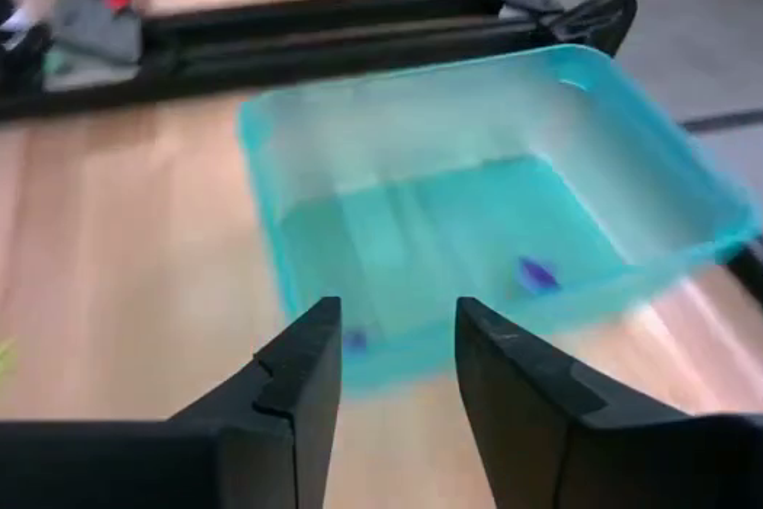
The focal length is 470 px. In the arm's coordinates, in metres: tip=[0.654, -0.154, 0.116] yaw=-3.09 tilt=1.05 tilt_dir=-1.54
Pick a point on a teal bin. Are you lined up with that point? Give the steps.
Teal bin: pixel (451, 175)
Where the gripper would land if it went straight down: (381, 450)
Gap right in the picture ~ 0.043 m
Gap up in the picture ~ 0.150 m
Picture right, in the arm's axes = (cos(yaw), sin(yaw)) = (cos(-3.09), sin(-3.09)) = (-0.999, -0.052)
Picture up, in the arm's axes = (-sin(yaw), cos(yaw)) = (0.052, -0.999)
Move = gap right * picture right + gap up * picture up = 0.043 * (-0.999, -0.052) + 0.150 * (0.052, -0.999) = (-0.035, -0.152) m
Goal = tip + move = (0.654, -0.154) + (-0.035, -0.152) = (0.619, -0.306) m
Length of the move = sqrt((-0.035)**2 + (-0.152)**2) = 0.156 m
Lined up (within 0.02 m)? 0.156 >= 0.02, so no
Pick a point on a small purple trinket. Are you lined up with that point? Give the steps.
Small purple trinket: pixel (535, 277)
Where the gripper would land if it went straight down: (381, 450)
Gap right in the picture ~ 0.078 m
Gap up in the picture ~ 0.083 m
Picture right, in the arm's axes = (cos(yaw), sin(yaw)) = (cos(-3.09), sin(-3.09)) = (-0.999, -0.052)
Picture up, in the arm's axes = (-sin(yaw), cos(yaw)) = (0.052, -0.999)
Move = gap right * picture right + gap up * picture up = 0.078 * (-0.999, -0.052) + 0.083 * (0.052, -0.999) = (-0.074, -0.087) m
Goal = tip + move = (0.654, -0.154) + (-0.074, -0.087) = (0.580, -0.241) m
Length of the move = sqrt((-0.074)**2 + (-0.087)**2) = 0.114 m
Lined up (within 0.02 m)? 0.114 >= 0.02, so no
